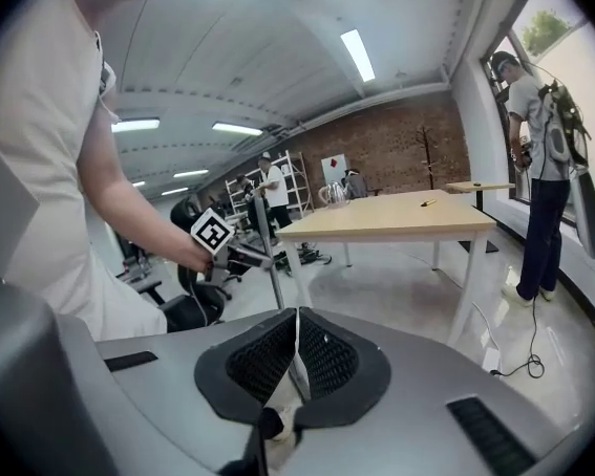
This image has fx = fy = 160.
what is distance of point (281,156) to the camera 11 ft.
4 ft — is point (209,293) closer than that to the camera? Answer yes or no. Yes.
Find the depth of point (345,126). 9 ft.
Find which of point (353,315) and point (193,136) lies farther from the camera. Point (193,136).
depth from camera for point (360,157) 9 ft.
Point (409,189) is how far from the camera? 8 ft.
How long would a straight line from point (360,157) to point (353,315) be? 9 ft.
